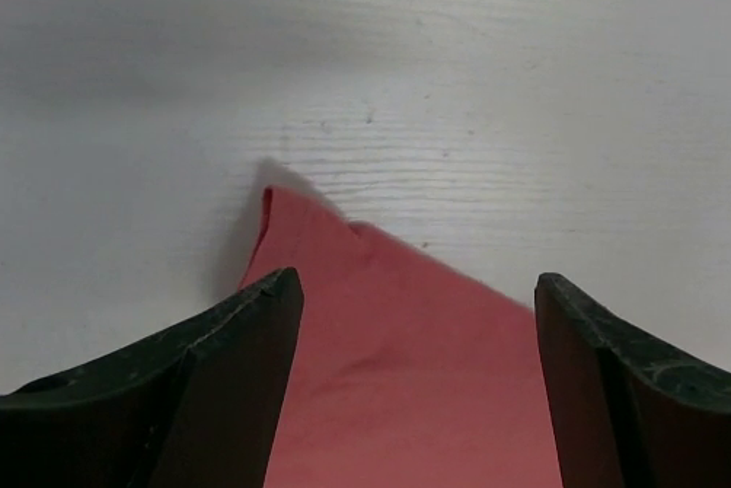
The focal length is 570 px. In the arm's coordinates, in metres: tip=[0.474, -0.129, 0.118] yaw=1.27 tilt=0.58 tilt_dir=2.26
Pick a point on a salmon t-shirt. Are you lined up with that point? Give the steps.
Salmon t-shirt: pixel (415, 458)
Spot straight below the gripper: (345, 174)
Error right in the image ≈ 0.029 m
Error up in the image ≈ -0.169 m
Image right, in the arm's axes = (cos(yaw), sin(yaw)) = (cos(1.27), sin(1.27)) = (0.296, 0.955)
Image up, in the arm's axes = (-sin(yaw), cos(yaw)) = (-0.955, 0.296)
Move = error right * image right + error up * image up = 0.029 * (0.296, 0.955) + (-0.169) * (-0.955, 0.296) = (0.170, -0.022) m
Target = tip + move = (0.474, -0.129) + (0.170, -0.022) = (0.644, -0.151) m
Length of the move = sqrt(0.170^2 + (-0.022)^2) = 0.171 m
Lined up (within 0.02 m)? 0.171 >= 0.02, so no
